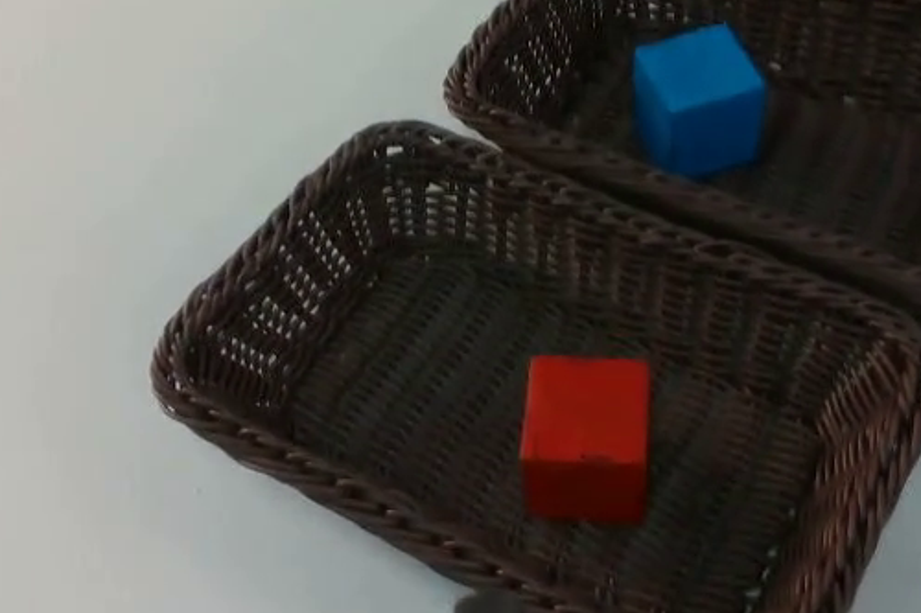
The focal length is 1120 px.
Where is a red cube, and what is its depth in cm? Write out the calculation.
Pixel: (586, 439)
Edges: (582, 519), (586, 357)
Apparent size = sqrt((586 - 582)^2 + (519 - 357)^2) = 162 px
Actual size ≈ 6.7 cm
Distance from the camera = focal length * actual size / apparent size = 1120 * 6.7 / 162 = 46.3 cm
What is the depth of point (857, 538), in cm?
40.7
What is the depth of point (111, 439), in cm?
52.3
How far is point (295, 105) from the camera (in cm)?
65.4
